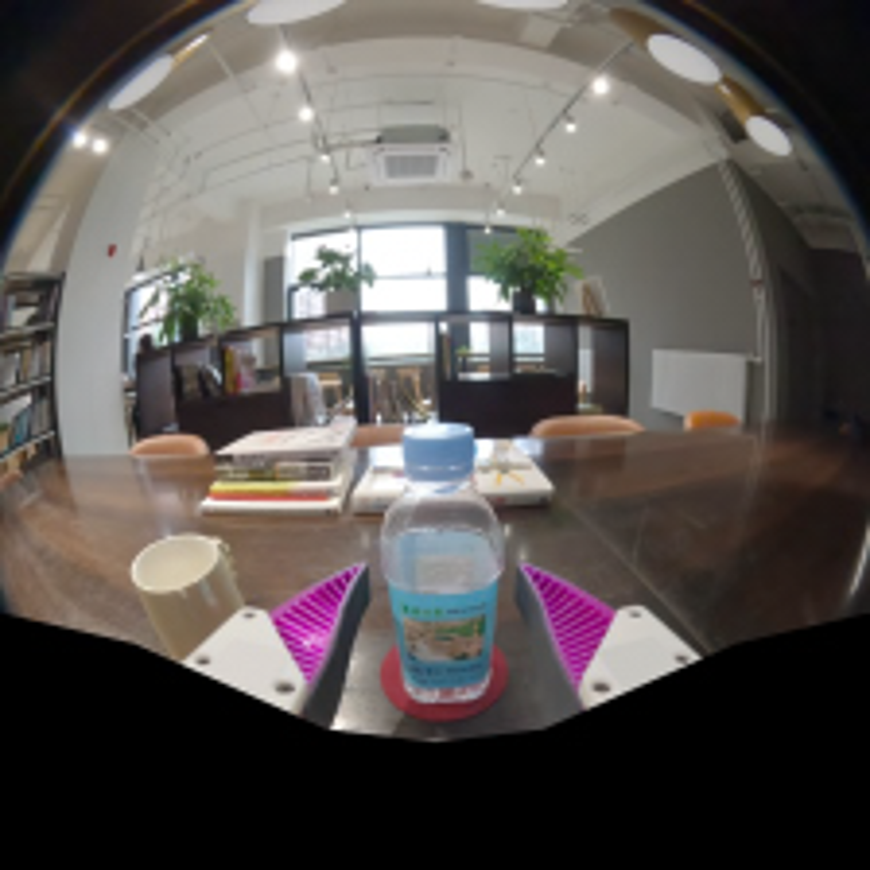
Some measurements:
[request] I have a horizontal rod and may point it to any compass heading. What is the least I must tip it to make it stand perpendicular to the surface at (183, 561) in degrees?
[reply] 40 degrees
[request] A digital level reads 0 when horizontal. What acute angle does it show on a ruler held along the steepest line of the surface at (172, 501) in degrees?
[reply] 0 degrees
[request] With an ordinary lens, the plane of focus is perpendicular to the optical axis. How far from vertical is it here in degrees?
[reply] 13 degrees
